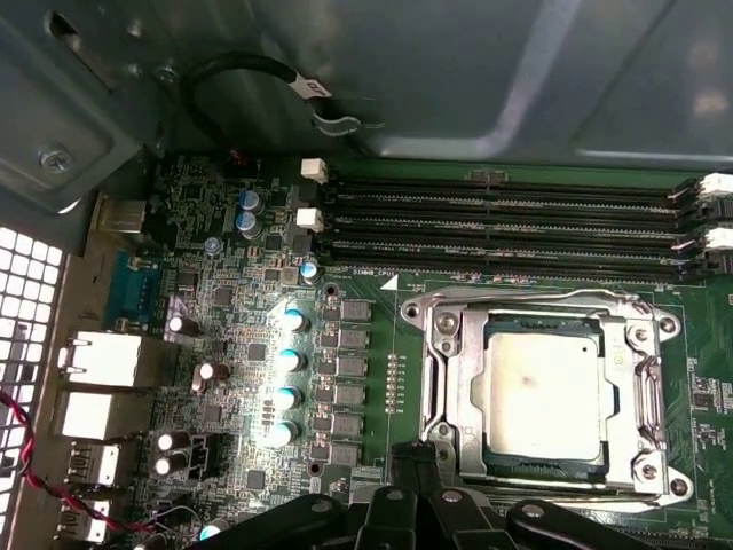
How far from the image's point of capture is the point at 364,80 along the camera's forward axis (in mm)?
149

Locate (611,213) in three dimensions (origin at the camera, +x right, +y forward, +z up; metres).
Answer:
(0.095, 0.174, 0.027)

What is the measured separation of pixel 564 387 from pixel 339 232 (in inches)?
3.92

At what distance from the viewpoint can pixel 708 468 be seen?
0.156 m

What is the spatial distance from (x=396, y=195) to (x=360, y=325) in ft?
0.179

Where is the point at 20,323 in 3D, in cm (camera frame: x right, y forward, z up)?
(-10.2, 13.3, -1.2)

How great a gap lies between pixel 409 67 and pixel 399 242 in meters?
0.064

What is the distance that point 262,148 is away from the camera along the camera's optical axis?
0.623 ft

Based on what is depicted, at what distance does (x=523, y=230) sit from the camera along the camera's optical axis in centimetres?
17.6

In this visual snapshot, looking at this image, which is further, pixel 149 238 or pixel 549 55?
pixel 149 238

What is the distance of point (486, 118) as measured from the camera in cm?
16.5

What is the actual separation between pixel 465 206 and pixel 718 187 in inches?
3.46

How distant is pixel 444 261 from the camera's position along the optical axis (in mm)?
175

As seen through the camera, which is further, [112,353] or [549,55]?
[112,353]

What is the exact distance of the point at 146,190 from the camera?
189 mm

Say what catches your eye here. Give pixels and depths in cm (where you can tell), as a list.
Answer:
- black cable (247, 61)
- cpu cover (458, 345): 16.6 cm
- case wall (458, 69): 14.0 cm

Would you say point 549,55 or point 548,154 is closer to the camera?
point 549,55

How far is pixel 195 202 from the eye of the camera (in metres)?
0.191
